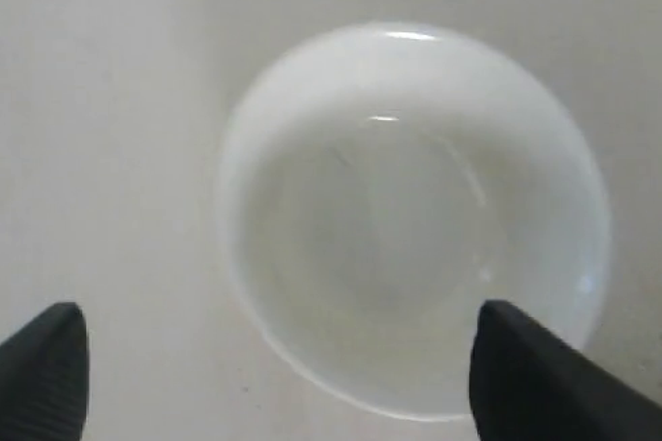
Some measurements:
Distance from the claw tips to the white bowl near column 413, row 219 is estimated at 154 millimetres.
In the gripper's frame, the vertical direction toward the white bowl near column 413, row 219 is down.
